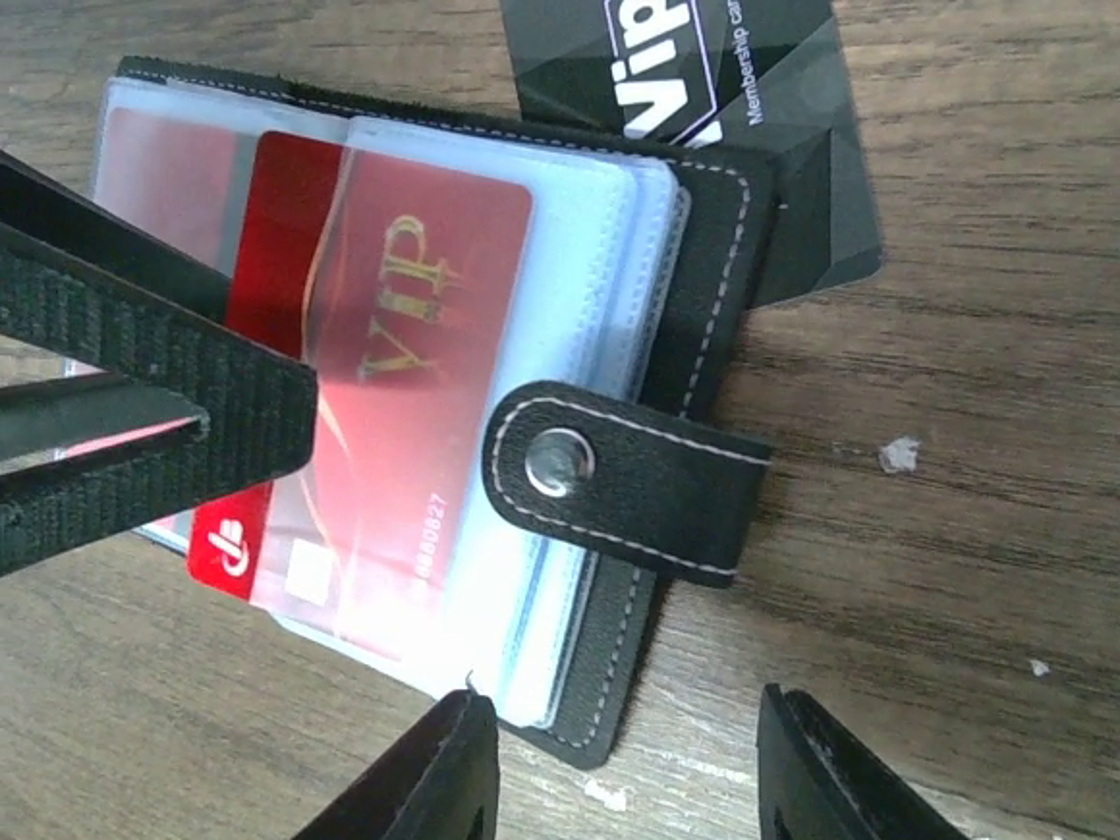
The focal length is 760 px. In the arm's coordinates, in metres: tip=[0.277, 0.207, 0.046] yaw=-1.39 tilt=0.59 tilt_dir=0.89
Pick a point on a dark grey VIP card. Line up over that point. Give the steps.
Dark grey VIP card: at (812, 174)
Spot straight below the gripper: (705, 669)
Gap right in the image ≈ 0.017 m
Gap up in the image ≈ 0.078 m
Image right, in the arm's axes = (cos(yaw), sin(yaw)) = (cos(-1.39), sin(-1.39)) = (0.180, -0.984)
Image up, in the arm's axes = (-sin(yaw), cos(yaw)) = (0.984, 0.180)
Move = gap right × image right + gap up × image up = 0.017 × (0.180, -0.984) + 0.078 × (0.984, 0.180) = (0.080, -0.003) m
Goal = tip + move = (0.277, 0.207) + (0.080, -0.003) = (0.357, 0.204) m
Length of the move = √(0.080² + (-0.003)²) = 0.080 m
Lined up already (within 0.02 m)? 0.080 ≥ 0.02, so no
